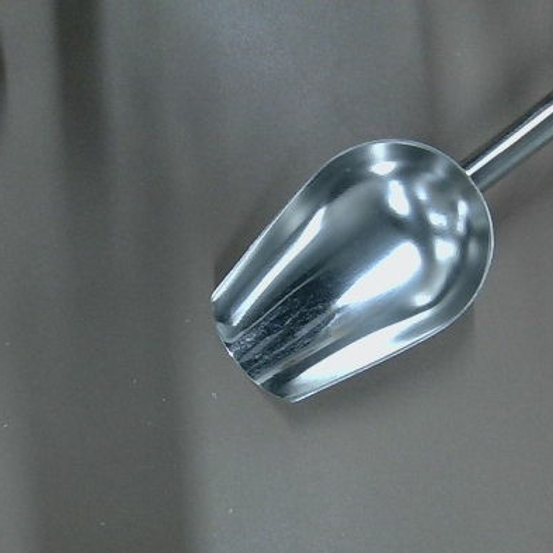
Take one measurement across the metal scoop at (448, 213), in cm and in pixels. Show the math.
Physical size ≈ 7.8 cm
Edges: (377, 142), (492, 257)
Size in the image = √((492 − 377)² + (257 − 142)²) = 163 px
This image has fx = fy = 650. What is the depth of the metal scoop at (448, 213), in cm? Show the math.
Distance from the camera = focal length × physical size ÷ size in the image = 650 × 7.8 ÷ 163 = 31.1 cm
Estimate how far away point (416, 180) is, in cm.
31.7
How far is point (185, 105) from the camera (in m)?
0.350
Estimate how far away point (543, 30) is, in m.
0.346
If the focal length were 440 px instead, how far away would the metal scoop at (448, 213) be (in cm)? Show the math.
Distance from the camera = focal length × physical size ÷ size in the image = 440 × 7.8 ÷ 163 = 21.1 cm
